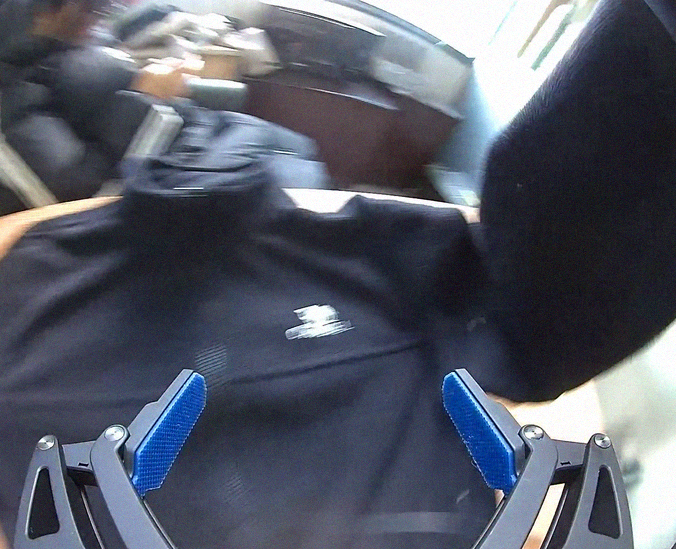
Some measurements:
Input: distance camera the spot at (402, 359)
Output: 24.8 cm
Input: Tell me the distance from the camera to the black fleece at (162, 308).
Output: 19.5 cm
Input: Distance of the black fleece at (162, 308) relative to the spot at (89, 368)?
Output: 8.0 cm
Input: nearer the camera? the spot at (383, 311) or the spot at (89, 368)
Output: The spot at (89, 368)
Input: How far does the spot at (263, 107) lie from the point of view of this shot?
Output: 94.6 cm
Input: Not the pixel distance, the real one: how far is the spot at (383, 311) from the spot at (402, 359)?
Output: 4.9 cm
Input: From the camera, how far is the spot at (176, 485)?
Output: 13.1 cm
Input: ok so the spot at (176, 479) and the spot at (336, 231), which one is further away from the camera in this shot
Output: The spot at (336, 231)
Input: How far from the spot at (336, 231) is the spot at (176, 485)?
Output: 25.9 cm
